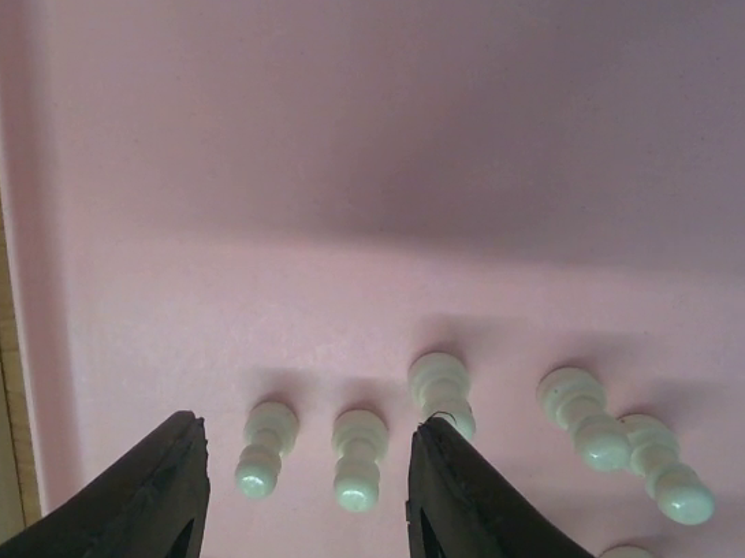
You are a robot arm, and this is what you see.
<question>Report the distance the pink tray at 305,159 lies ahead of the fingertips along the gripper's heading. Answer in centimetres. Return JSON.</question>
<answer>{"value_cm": 6.1}</answer>
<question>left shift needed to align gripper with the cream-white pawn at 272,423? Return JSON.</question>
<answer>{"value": true}</answer>
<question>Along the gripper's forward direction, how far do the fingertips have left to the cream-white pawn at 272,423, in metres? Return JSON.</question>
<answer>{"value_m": 0.043}</answer>
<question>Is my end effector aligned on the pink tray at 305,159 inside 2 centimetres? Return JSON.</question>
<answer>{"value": false}</answer>
